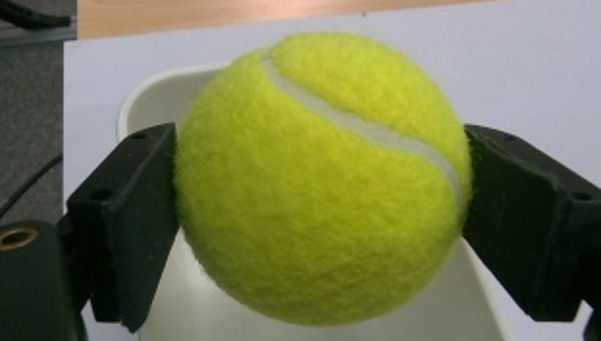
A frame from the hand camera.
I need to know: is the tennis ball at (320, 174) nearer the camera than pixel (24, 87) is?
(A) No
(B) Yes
(B) Yes
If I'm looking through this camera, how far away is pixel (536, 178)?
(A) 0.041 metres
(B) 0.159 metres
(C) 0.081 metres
(C) 0.081 metres
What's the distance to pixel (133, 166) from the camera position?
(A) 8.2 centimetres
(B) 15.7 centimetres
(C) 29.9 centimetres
(A) 8.2 centimetres
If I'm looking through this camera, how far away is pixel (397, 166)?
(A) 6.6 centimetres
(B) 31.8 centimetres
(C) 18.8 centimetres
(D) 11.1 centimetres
(A) 6.6 centimetres
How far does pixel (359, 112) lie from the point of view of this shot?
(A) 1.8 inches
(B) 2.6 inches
(B) 2.6 inches
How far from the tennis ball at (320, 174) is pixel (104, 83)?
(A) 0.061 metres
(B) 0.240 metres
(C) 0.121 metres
(B) 0.240 metres
